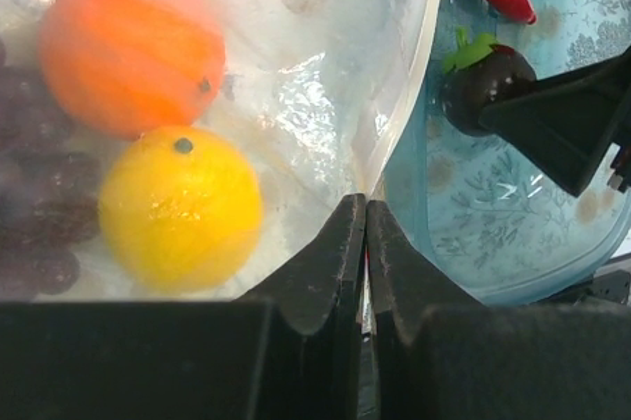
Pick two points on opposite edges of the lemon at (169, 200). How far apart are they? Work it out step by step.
Actual size ≈ 6.7 cm
Opposite edges: (120, 159), (245, 263)
Apparent size = √((245 - 120)² + (263 - 159)²) = 163 px
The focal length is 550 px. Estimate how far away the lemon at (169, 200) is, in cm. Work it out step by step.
Distance from the camera = focal length × actual size / apparent size = 550 × 6.7 / 163 = 22.6 cm
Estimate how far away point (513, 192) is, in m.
0.48
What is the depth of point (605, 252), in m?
0.42
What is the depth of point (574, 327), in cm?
3.3
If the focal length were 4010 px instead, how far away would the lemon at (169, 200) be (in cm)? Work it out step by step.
Distance from the camera = focal length × actual size / apparent size = 4010 × 6.7 / 163 = 164.8 cm
